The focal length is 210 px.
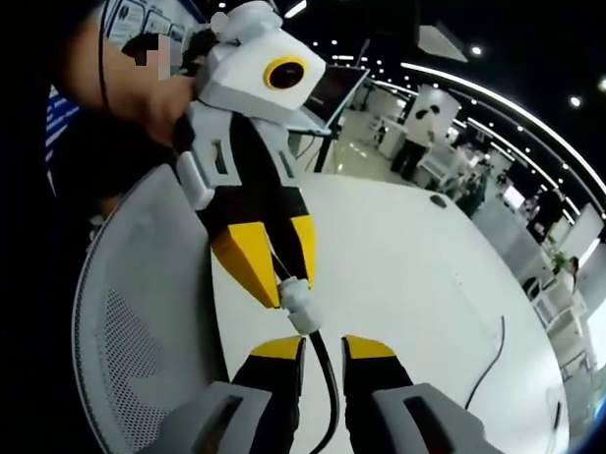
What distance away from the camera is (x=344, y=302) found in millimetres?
336

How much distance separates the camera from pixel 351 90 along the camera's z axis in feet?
1.608

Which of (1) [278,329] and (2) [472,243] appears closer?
(1) [278,329]

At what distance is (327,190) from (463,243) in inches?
23.18

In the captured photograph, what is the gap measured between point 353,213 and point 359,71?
439 millimetres

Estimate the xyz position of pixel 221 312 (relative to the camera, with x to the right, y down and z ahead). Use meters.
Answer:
(-0.119, 0.122, 0.266)

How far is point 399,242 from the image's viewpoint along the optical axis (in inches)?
20.17

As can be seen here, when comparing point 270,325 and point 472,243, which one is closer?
point 270,325

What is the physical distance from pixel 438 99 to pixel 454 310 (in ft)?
18.328

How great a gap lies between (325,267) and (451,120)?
18.265ft

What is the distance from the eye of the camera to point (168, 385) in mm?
145

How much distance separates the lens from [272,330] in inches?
10.57

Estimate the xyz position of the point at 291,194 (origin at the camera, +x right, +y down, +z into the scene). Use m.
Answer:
(-0.008, -0.023, 0.144)

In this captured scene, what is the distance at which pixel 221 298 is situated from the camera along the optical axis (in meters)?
0.284

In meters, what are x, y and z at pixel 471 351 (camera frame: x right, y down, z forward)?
(0.376, 0.277, 0.286)

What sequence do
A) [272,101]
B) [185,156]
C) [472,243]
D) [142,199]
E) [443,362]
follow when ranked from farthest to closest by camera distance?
1. [472,243]
2. [443,362]
3. [142,199]
4. [272,101]
5. [185,156]

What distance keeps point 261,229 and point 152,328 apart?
0.202 m

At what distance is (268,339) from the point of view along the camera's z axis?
25.6cm

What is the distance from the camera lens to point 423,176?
2.773 m

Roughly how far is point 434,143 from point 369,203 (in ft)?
8.831

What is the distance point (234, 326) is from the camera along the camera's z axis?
25.6cm

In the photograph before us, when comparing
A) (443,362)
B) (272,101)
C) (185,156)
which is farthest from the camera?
(443,362)

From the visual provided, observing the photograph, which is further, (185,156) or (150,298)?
(150,298)
